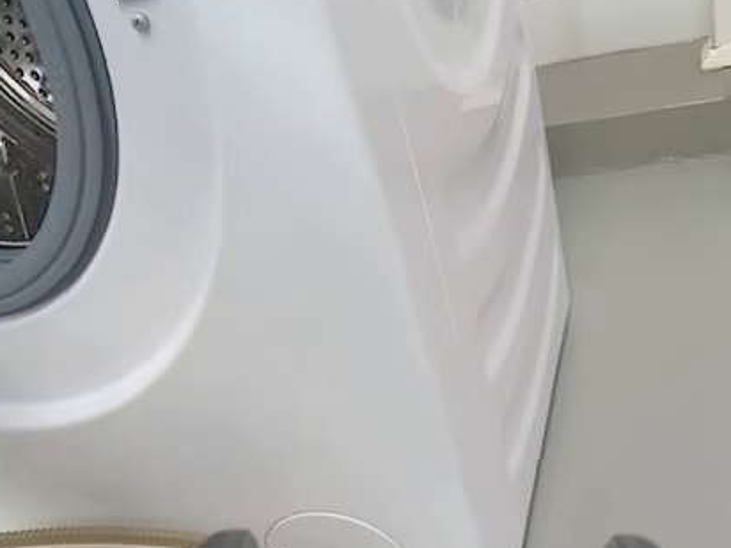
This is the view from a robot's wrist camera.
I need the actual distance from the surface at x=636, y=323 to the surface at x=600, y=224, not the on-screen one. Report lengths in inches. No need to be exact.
9in
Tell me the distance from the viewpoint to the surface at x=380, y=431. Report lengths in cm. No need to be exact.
49cm
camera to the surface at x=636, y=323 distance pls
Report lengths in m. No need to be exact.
0.82m
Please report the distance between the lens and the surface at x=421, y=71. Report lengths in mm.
474mm
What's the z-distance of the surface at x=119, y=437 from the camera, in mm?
558mm
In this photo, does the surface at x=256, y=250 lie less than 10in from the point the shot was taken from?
No
